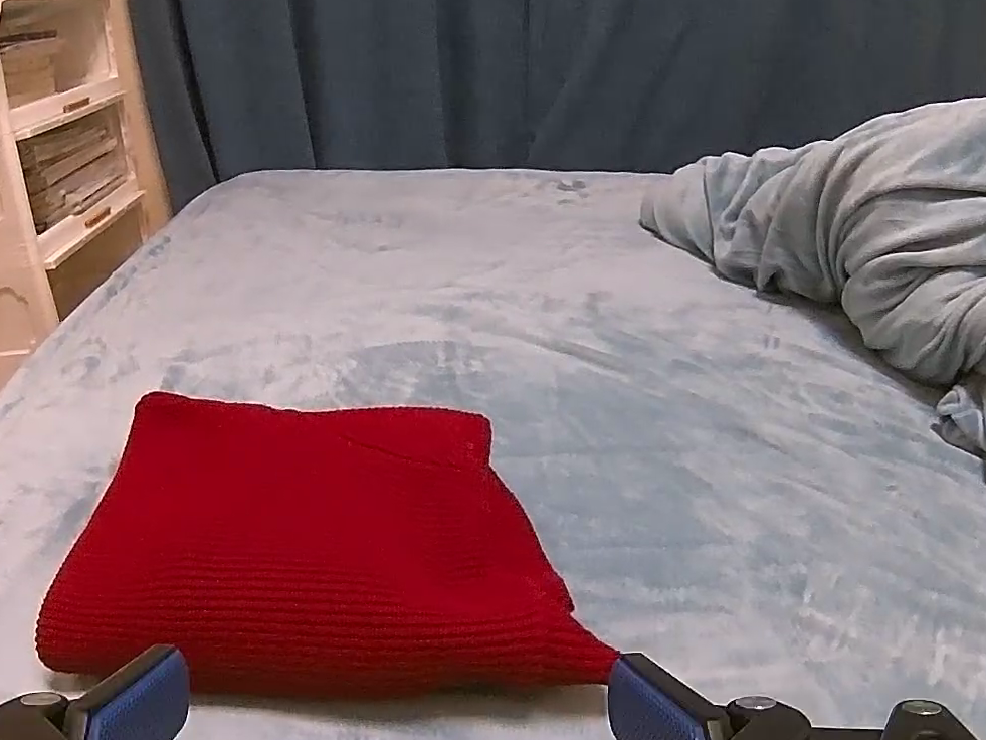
Query: How long do you think the red knitted garment at 305,552 is? (Unit: millimetres) Digits only.
Result: 296
